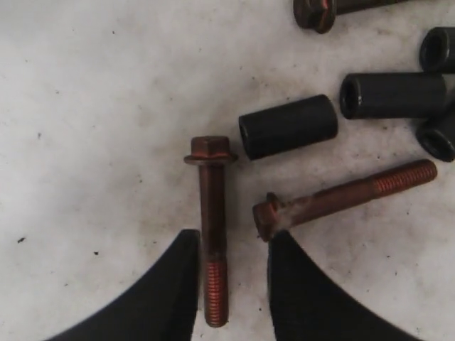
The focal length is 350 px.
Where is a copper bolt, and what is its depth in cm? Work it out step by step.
Location: (275, 216)
Opposite edges: (255, 221), (424, 160)
Size in the image = √((424 − 255)² + (221 − 160)²) = 180 px
Real size ≈ 7.3 cm
Depth = focal length × real size / size in the image = 350 × 7.3 / 180 = 14.2 cm
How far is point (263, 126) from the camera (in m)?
0.127
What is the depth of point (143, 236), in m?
0.141
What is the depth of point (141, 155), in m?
0.140
